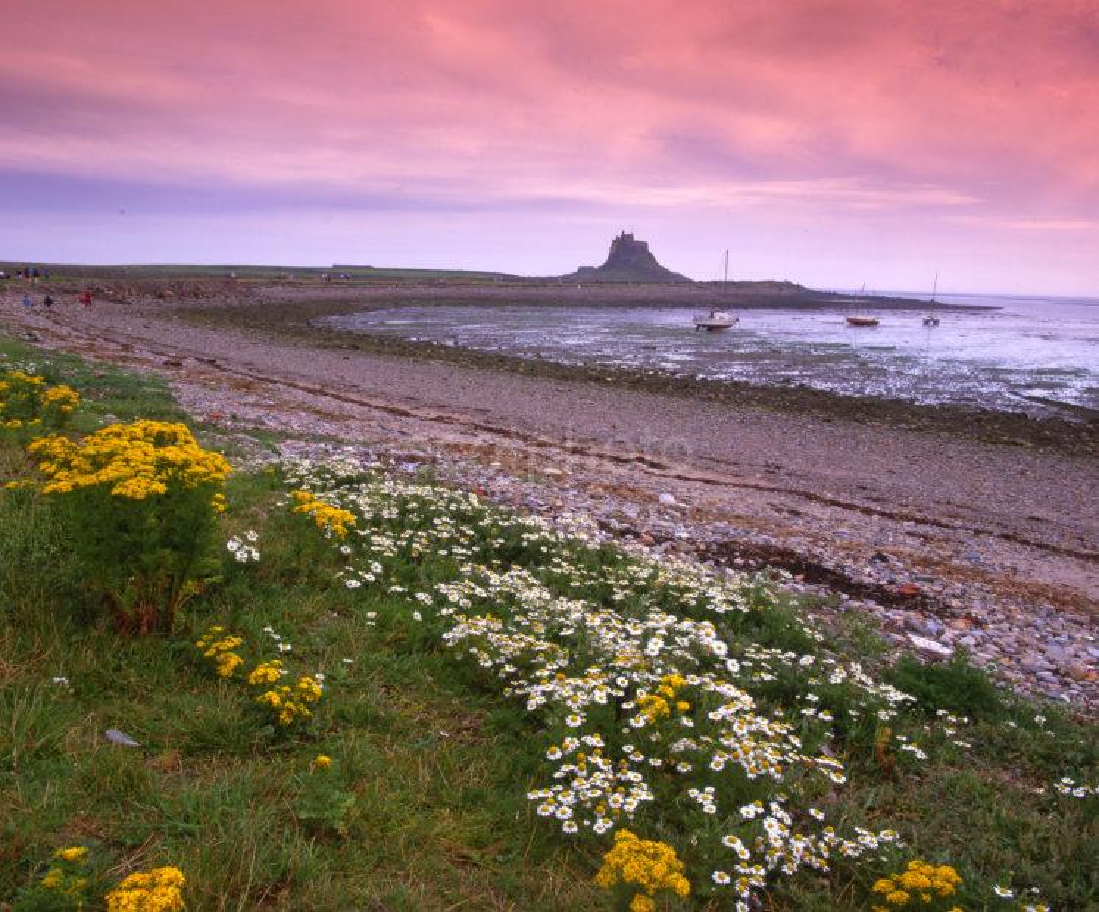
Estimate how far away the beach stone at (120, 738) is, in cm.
474.6
